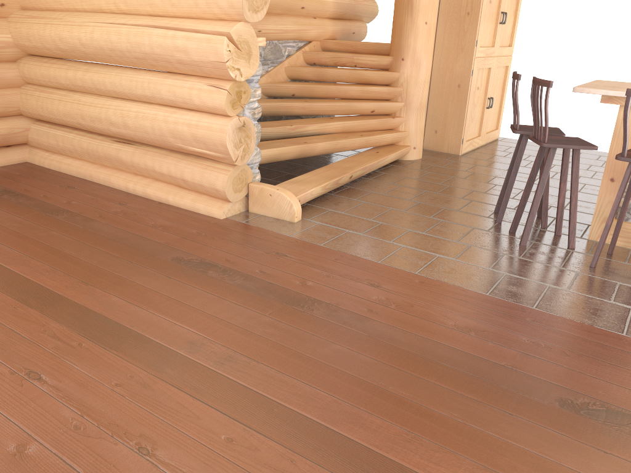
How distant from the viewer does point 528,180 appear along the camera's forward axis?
181 inches

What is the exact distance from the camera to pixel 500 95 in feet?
28.8

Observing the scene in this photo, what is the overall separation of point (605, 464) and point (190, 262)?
2781 millimetres

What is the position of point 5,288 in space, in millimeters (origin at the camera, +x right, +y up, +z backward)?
(-1937, -326, -3419)

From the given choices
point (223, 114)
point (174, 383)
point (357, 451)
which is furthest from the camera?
point (223, 114)

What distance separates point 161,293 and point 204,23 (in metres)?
2.33

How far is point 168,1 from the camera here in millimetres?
4623

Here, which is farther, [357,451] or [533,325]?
[533,325]

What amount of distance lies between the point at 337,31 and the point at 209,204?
3.94 metres

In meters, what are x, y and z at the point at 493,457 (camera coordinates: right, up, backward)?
(0.73, -0.91, -2.24)

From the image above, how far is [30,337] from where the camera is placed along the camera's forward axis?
115 inches

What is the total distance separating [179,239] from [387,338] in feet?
6.55

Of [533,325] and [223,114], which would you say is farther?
[223,114]

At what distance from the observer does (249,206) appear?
4988mm

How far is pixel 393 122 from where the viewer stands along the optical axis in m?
7.04

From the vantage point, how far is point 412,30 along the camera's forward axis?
6767 mm

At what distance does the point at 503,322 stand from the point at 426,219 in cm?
187

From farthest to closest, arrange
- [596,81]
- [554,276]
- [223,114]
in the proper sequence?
[596,81] > [223,114] > [554,276]

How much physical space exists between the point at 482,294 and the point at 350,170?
99.8 inches

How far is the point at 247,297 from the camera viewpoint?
3448 millimetres

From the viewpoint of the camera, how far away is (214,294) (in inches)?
136

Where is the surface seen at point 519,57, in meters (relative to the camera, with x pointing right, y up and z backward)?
(4.15, 3.65, -11.13)
